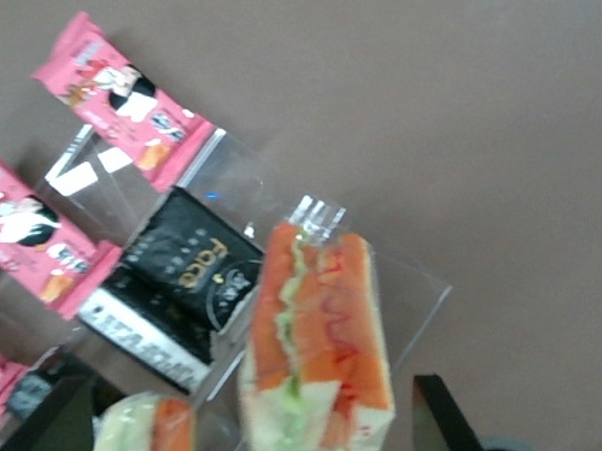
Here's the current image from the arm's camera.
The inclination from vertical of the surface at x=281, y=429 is 45 degrees.
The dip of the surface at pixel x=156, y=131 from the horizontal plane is 4 degrees.
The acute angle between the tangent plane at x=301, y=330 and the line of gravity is 21 degrees.
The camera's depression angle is 83 degrees.
